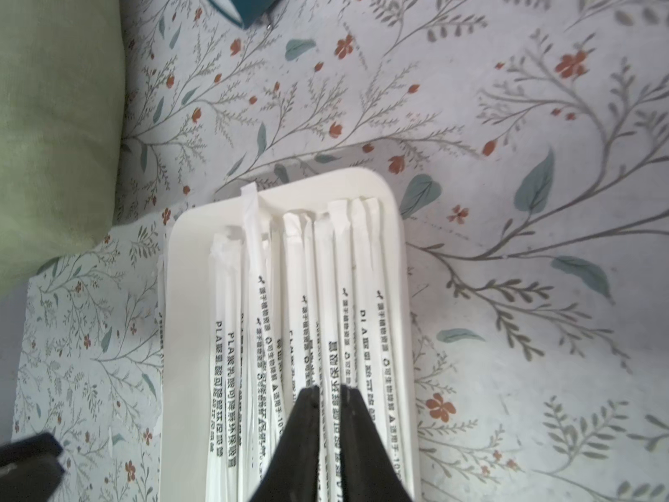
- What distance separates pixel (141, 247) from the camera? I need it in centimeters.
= 31.9
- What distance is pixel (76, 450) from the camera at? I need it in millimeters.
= 346
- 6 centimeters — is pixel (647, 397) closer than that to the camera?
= no
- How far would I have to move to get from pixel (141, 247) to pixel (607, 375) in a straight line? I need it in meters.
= 0.399
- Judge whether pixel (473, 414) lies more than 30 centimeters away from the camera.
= no
